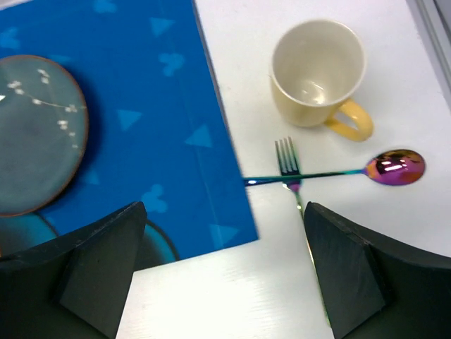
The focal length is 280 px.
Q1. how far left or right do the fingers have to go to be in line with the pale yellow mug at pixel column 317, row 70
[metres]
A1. Approximately 0.103 m to the right.

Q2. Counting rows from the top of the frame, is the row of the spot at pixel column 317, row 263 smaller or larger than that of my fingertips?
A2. The row number is larger for the spot at pixel column 317, row 263.

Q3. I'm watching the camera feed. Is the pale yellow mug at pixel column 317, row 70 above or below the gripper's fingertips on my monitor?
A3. In the photo, the pale yellow mug at pixel column 317, row 70 is above the gripper's fingertips.

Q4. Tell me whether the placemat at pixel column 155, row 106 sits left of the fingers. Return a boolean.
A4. True

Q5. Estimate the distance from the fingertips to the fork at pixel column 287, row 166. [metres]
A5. My estimate: 0.194 m.

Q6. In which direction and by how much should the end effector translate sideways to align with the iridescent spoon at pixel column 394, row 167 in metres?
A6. 0.180 m to the right, roughly.

